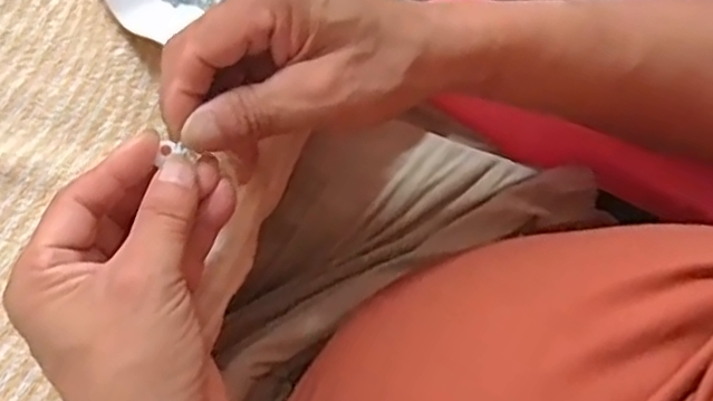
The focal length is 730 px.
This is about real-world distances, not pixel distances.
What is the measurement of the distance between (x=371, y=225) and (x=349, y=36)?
16.0 cm

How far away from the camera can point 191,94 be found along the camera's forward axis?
29.4 centimetres

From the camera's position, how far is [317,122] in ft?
0.964

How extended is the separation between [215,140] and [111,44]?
0.110 metres

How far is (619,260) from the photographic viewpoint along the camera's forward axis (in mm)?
347

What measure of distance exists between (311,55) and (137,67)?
4.56 inches

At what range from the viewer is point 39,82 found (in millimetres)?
352

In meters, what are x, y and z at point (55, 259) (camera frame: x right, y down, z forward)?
(-0.114, 0.023, 0.263)

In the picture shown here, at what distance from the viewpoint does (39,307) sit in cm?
25.2

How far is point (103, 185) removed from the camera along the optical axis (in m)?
0.278

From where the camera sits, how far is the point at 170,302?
0.829ft

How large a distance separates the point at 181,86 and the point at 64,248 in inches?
3.19

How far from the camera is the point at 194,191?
285 millimetres

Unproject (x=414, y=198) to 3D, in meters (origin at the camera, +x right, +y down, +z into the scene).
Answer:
(0.029, -0.002, 0.428)

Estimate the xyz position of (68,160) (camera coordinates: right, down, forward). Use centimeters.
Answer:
(-14.2, -1.9, 34.0)

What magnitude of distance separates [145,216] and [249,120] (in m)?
0.058

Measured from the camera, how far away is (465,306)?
30.8 cm

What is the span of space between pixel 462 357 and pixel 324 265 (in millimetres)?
152
